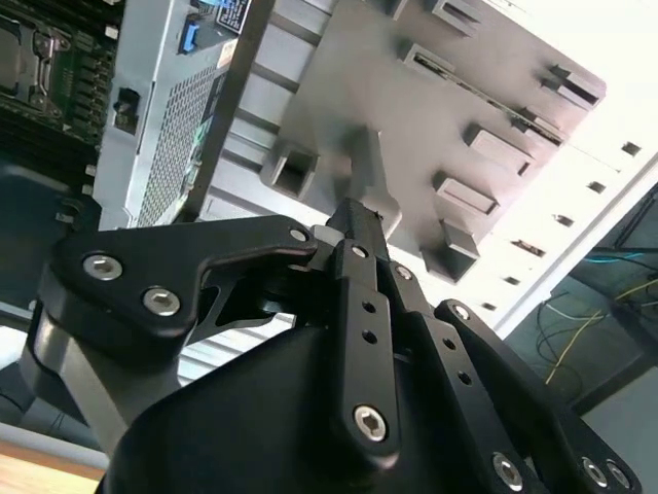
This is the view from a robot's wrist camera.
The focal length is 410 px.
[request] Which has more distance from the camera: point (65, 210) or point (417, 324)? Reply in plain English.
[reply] Point (65, 210) is the more distant one.
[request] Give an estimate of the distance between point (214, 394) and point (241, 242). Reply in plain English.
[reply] Roughly 4.5 cm in a straight line.
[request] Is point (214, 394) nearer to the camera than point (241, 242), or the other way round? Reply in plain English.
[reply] Closer: point (214, 394)
